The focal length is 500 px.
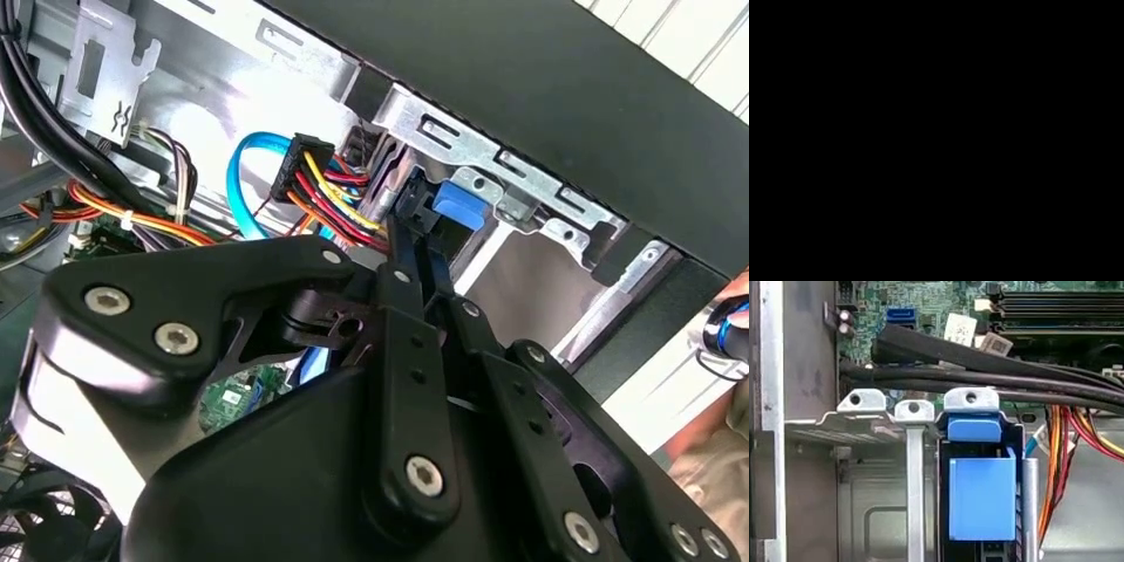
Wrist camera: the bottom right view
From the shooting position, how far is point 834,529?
297 millimetres

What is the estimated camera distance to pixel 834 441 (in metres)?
0.275

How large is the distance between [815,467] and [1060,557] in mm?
156

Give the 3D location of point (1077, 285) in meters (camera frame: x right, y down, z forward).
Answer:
(0.084, -0.080, 0.302)

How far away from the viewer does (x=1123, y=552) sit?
300 millimetres

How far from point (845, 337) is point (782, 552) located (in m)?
0.181

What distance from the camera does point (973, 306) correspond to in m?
0.304

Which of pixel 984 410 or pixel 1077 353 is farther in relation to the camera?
pixel 1077 353

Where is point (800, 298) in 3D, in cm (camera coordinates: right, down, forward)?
(-6.3, -5.7, 24.9)

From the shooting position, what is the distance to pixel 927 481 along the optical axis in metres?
0.164

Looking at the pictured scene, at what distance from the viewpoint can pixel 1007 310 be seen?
0.294 metres

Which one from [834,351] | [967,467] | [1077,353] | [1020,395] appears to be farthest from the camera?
[834,351]

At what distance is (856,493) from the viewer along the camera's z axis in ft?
1.022

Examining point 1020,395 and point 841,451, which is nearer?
point 1020,395

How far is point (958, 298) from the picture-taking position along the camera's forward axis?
0.306m

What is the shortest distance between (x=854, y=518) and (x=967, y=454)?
0.551 ft

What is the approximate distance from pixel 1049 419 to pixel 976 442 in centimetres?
9.4

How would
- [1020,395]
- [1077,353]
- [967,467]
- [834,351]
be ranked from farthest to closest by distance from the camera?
[834,351]
[1077,353]
[1020,395]
[967,467]

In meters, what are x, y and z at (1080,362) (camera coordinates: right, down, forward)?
(0.082, -0.033, 0.286)

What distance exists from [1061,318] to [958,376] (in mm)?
94

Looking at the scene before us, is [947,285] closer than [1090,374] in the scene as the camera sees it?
No

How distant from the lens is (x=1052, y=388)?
9.01 inches
